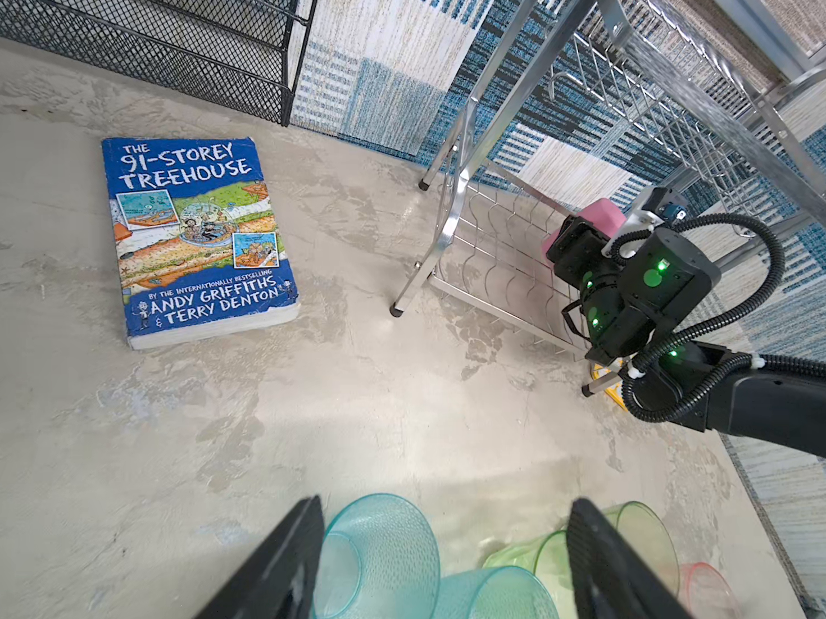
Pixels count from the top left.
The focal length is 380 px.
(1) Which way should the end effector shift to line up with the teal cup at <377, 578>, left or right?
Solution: left
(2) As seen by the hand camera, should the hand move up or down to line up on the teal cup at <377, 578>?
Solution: down
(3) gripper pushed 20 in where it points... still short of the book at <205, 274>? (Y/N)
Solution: N
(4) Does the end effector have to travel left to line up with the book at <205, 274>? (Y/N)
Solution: Y
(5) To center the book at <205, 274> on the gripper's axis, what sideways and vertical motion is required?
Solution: 8.1 in to the left; 1.6 in down
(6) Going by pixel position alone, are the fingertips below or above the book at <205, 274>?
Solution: below
